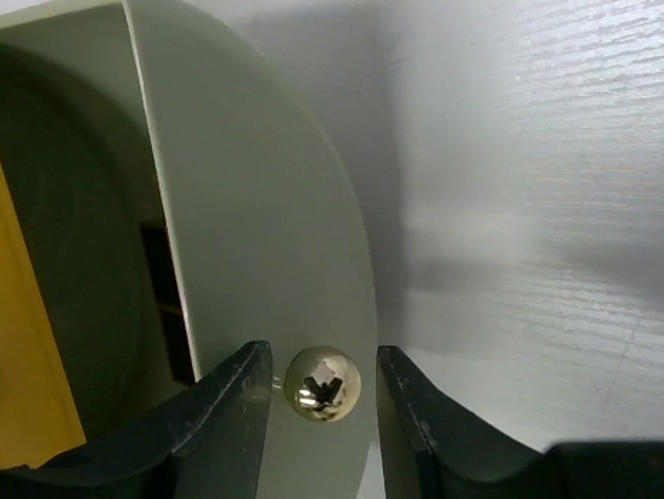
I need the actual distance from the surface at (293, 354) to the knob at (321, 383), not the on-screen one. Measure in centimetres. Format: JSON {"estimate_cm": 1.2}
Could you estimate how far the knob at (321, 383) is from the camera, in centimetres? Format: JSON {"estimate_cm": 15.9}
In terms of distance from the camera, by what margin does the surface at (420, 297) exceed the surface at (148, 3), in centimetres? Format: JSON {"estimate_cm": 8.3}
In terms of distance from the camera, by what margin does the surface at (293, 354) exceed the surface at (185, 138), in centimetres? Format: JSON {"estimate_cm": 3.3}
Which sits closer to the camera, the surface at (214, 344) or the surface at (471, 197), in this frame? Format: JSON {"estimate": "surface at (214, 344)"}
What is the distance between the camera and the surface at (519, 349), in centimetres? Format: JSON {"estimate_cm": 18.2}
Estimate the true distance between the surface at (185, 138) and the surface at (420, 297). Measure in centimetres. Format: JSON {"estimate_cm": 10.8}
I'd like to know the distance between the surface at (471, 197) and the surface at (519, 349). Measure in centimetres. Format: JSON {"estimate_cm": 5.3}
